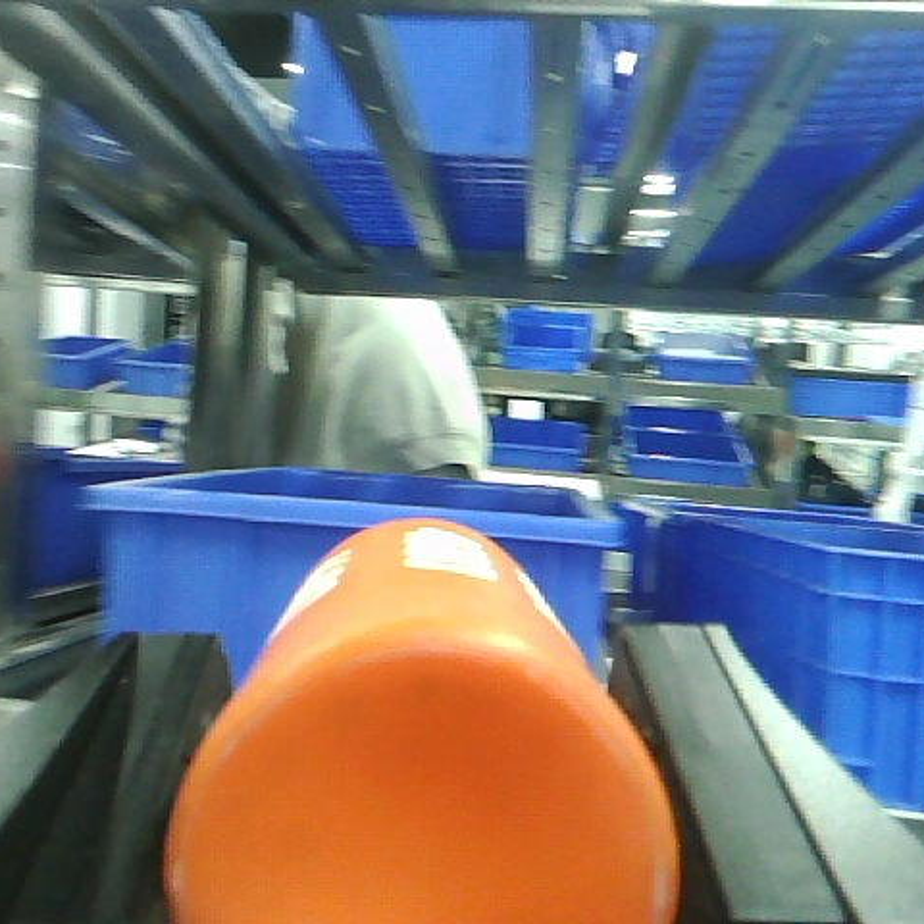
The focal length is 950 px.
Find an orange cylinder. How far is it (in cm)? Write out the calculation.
Position in the image: (426, 753)
Opposite edges: (216, 720), (628, 720)
Span in the image = 628 − 216 = 412 px
Actual span ≈ 3.8 cm
Depth = focal length × actual span ÷ span in the image = 950 × 3.8 ÷ 412 = 8.8 cm
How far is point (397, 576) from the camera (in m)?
0.110
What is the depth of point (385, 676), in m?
0.084
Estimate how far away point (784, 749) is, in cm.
9.1
